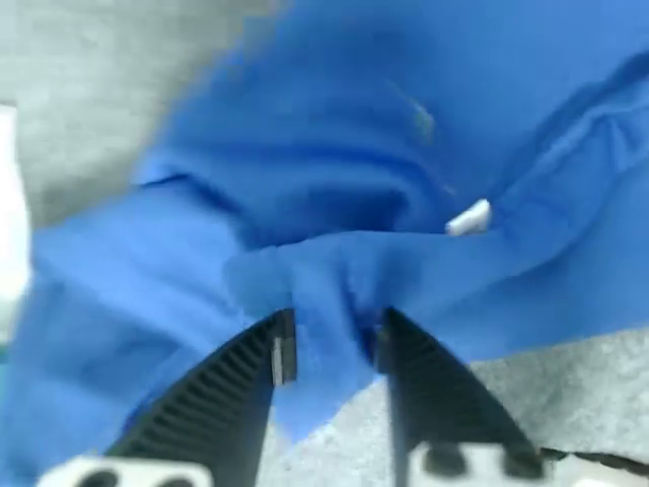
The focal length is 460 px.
Give the depth of point <550, 164> relative to the camera. 15.3 cm
Give the depth of point <367, 31> relative to the camera. 14.2 cm
Give the depth of point <204, 59> relative to the camera. 15.2 cm
Give the depth of point <143, 467> relative to the camera. 7.3 cm
Give the depth of point <246, 165> relative to the camera. 14.9 cm
Give the depth of point <409, 347> relative to the camera. 11.3 cm
is point <235, 26> closer than 20 cm to the camera Yes
Can you estimate how far point <550, 164> is from point <235, 26>? 11.3 cm
